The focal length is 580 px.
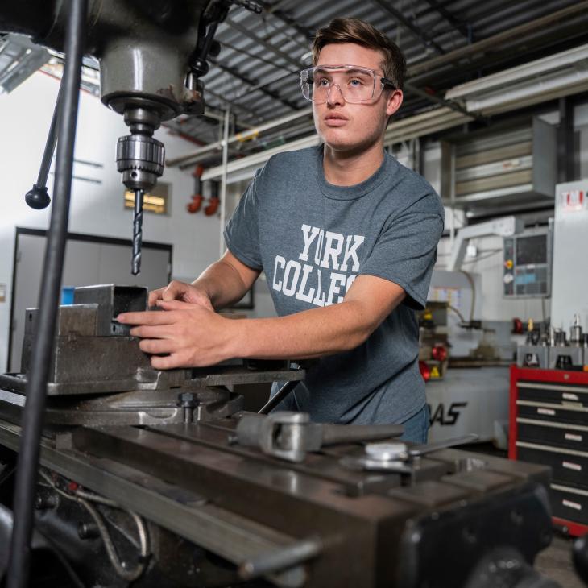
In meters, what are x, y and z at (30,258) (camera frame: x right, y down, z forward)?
(-2.35, -0.32, 5.14)

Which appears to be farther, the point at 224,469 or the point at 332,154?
the point at 332,154

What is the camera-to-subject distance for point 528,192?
4070 millimetres

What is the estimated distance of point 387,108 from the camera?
1106 millimetres

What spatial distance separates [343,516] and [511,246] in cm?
339

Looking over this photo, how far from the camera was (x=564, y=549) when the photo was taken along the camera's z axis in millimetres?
2477

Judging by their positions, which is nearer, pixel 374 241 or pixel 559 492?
pixel 374 241

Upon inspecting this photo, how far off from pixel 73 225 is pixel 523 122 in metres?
3.95

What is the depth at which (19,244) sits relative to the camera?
507cm

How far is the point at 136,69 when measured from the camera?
0.77m

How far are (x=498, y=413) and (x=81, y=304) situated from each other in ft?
12.6

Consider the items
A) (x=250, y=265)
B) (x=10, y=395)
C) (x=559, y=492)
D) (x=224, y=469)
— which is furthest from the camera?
(x=559, y=492)

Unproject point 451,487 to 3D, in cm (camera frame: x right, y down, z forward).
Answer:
(13, 16, 48)

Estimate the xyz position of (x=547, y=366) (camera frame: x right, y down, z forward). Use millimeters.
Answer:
(1227, 353, 2797)

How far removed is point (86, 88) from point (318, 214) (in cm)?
453

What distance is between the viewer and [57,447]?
2.29 ft

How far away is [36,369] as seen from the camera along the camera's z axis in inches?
19.3

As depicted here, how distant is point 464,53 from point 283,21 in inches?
51.6

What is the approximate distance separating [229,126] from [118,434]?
17.5 feet

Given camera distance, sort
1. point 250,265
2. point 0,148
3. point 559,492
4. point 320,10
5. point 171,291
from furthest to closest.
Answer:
point 0,148
point 320,10
point 559,492
point 250,265
point 171,291

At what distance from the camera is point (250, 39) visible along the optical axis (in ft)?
14.2

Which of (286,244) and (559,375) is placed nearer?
(286,244)

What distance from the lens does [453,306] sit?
3896mm
